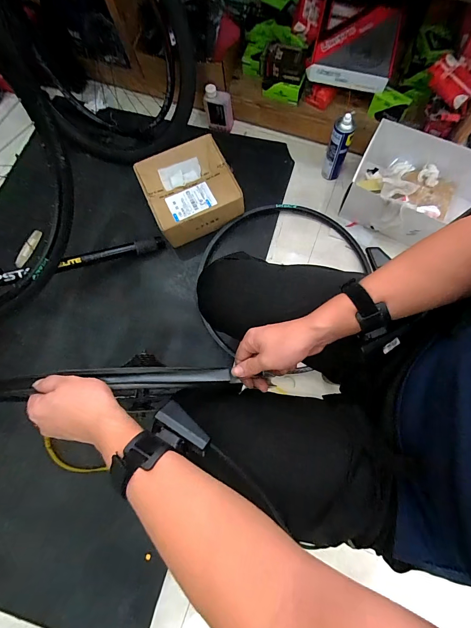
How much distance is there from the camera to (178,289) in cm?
102.8

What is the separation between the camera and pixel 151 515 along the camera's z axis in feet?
0.89

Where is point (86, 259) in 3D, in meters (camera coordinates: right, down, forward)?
(-0.453, -0.175, 0.974)

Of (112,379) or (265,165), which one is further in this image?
(265,165)

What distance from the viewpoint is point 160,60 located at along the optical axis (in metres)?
0.94

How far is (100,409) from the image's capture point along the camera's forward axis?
0.34 m

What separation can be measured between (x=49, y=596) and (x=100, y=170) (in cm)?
130.4

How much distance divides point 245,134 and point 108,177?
1.761 ft

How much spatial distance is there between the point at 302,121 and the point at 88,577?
1578 millimetres

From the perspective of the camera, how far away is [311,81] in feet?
3.14

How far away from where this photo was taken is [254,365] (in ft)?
1.27

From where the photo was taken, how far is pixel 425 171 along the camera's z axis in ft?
3.23

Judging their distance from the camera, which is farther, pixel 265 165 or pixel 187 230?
pixel 265 165

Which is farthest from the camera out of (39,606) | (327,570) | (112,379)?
(39,606)

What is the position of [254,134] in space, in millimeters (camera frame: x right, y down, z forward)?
(79, -691, 1134)

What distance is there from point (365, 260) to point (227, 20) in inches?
32.60

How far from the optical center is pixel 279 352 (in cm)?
36.8

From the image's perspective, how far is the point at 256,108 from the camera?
3.428 ft

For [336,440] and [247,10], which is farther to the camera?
[247,10]

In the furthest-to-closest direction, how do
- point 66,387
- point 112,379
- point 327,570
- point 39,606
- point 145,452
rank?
1. point 39,606
2. point 112,379
3. point 66,387
4. point 145,452
5. point 327,570

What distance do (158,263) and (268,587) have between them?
0.93 meters

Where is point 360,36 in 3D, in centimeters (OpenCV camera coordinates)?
(41.1, -90.4, 92.6)

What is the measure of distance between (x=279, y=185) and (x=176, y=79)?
48.5 centimetres
